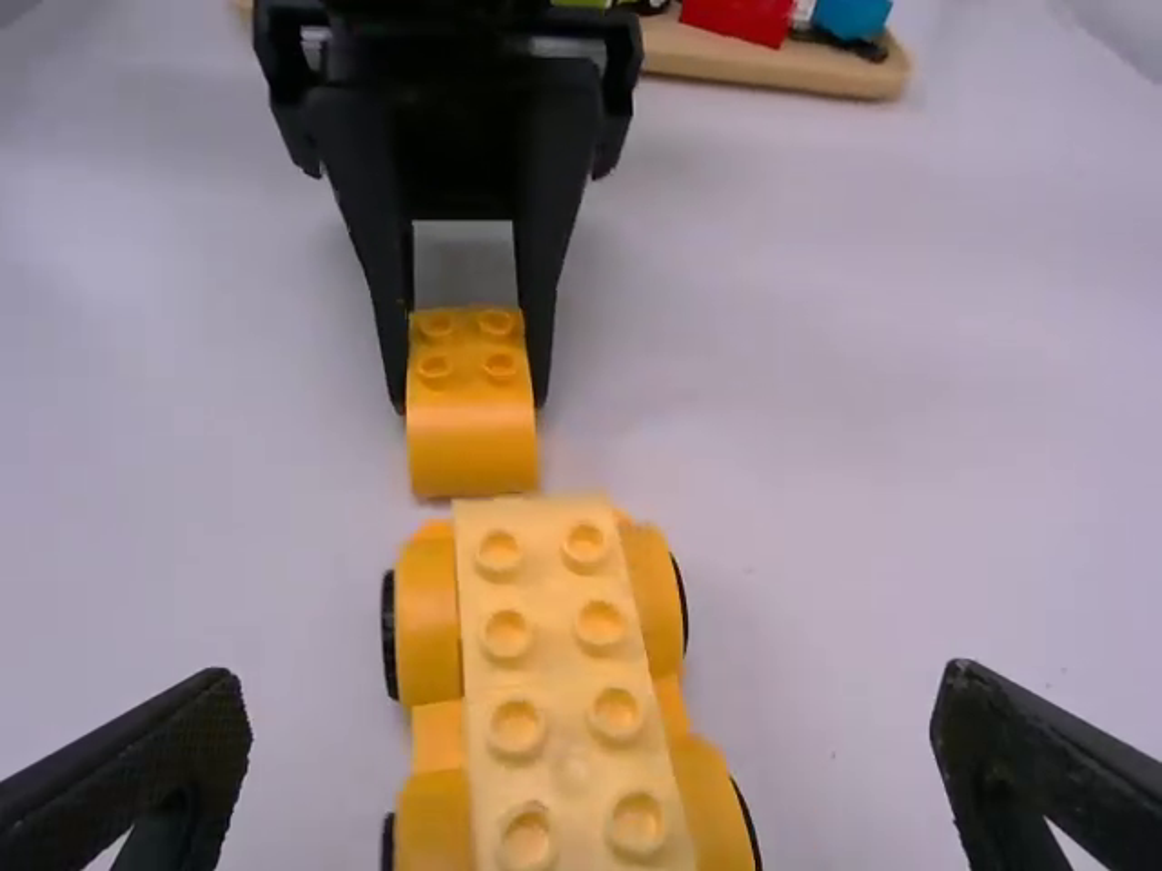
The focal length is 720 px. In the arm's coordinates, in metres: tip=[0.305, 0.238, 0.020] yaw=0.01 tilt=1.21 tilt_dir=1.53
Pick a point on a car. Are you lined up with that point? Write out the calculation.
Car: at (565, 728)
Spot straight below the gripper: (573, 757)
Offset right in the picture: about -0.002 m
Offset up in the picture: about 0.004 m
Picture right, in the arm's axes = (cos(yaw), sin(yaw)) = (cos(0.01), sin(0.01)) = (1.000, 0.010)
Picture up, in the arm's axes = (-sin(yaw), cos(yaw)) = (-0.010, 1.000)
Move = offset right * picture right + offset up * picture up = -0.002 * (1.000, 0.010) + 0.004 * (-0.010, 1.000) = (-0.002, 0.004) m
Goal = tip + move = (0.305, 0.238) + (-0.002, 0.004) = (0.303, 0.242) m
Length of the move = sqrt((-0.002)^2 + 0.004^2) = 0.004 m
Lined up (within 0.02 m)? 0.004 < 0.02, so yes
